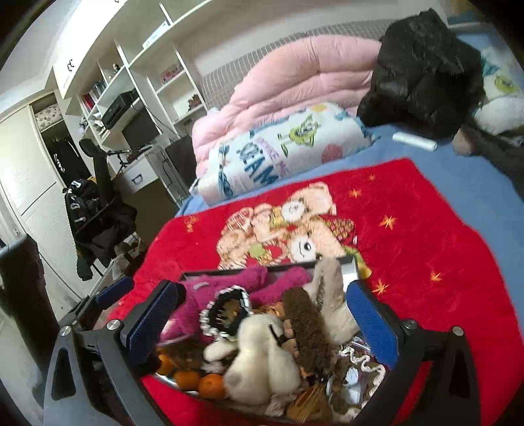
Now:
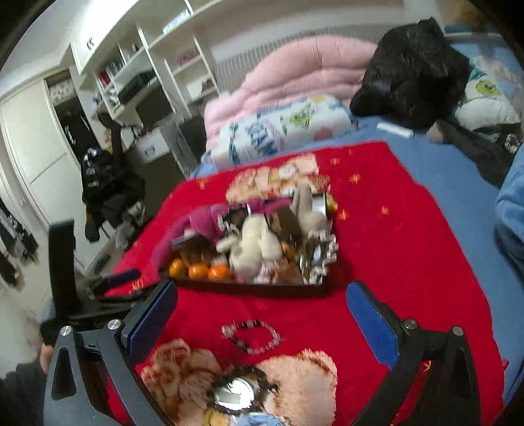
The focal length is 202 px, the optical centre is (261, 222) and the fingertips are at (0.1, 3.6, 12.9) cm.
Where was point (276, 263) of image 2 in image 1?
[292, 396]
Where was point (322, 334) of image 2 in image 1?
out of view
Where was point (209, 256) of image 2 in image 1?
[198, 360]
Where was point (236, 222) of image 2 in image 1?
[230, 317]
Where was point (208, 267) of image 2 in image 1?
[198, 374]
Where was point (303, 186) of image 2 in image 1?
[328, 268]
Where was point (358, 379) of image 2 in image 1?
out of view
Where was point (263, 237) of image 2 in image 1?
[271, 358]
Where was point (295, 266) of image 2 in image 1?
[320, 392]
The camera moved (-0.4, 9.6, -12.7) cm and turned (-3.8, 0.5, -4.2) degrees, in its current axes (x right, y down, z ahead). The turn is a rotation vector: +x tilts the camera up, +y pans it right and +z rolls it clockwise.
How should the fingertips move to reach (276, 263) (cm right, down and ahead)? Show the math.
Match in image 1: (292, 396)
Lens distortion: too large to triangulate
Depth by eye ≈ 27.2 cm
Right of the camera ≈ 2.1 cm
Down from the camera ≈ 5.7 cm
From the fingertips = (right, down, depth) − fingertips = (2.1, 5.7, 27.2) − (0.1, 3.6, 12.9) = (2.0, 2.1, 14.3) cm
Would the fingertips close on that exact spot? no
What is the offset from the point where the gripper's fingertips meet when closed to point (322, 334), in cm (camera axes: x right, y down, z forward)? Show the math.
Match in image 1: out of view, so can't triangulate
Depth by eye ≈ 20.8 cm
Right of the camera ≈ 7.3 cm
Down from the camera ≈ 13.4 cm
From the fingertips = (right, down, depth) − fingertips = (7.3, 13.4, 20.8) − (0.1, 3.6, 12.9) = (7.2, 9.8, 7.9) cm
Would the fingertips close on that exact spot? no
